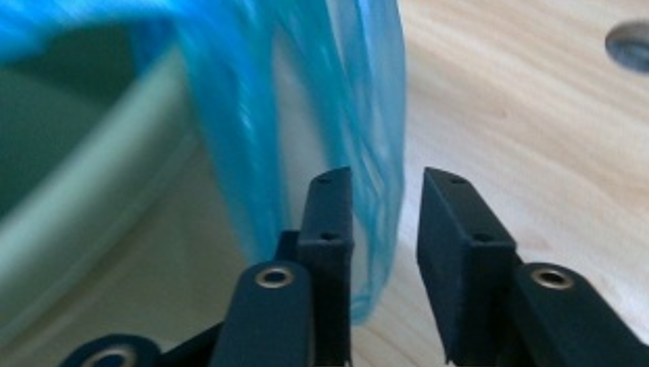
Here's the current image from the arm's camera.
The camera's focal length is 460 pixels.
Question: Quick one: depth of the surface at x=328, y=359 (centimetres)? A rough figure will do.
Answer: About 8cm.

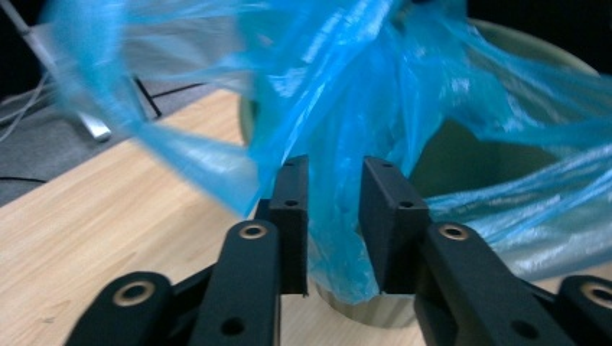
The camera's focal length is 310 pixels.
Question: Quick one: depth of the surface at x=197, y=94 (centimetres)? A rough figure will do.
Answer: About 165cm.

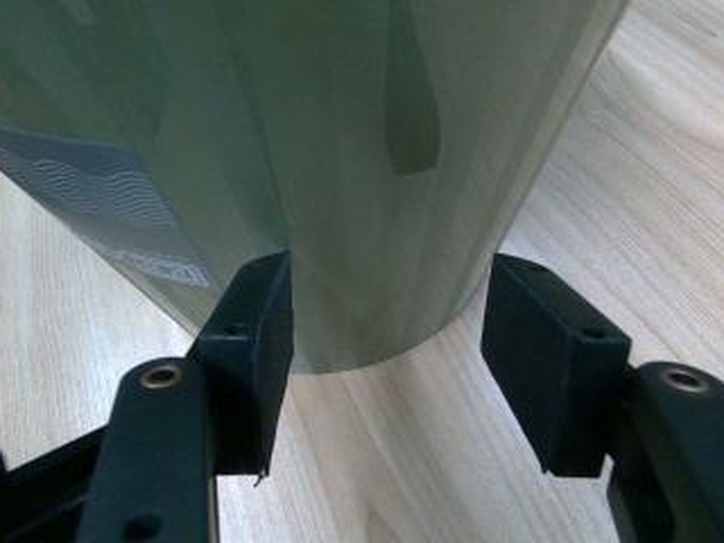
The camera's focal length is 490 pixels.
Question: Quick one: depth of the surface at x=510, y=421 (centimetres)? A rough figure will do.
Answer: About 18cm.

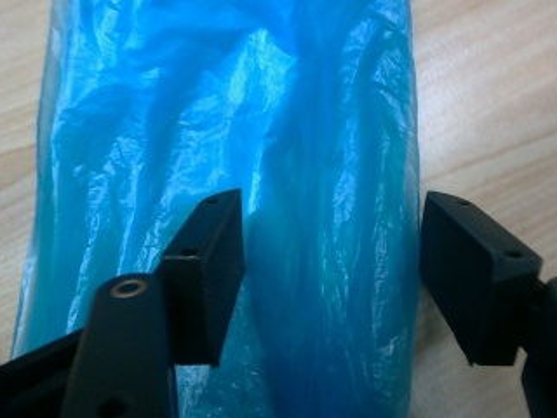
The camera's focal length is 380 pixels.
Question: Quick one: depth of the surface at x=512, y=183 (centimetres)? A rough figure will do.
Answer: About 11cm.

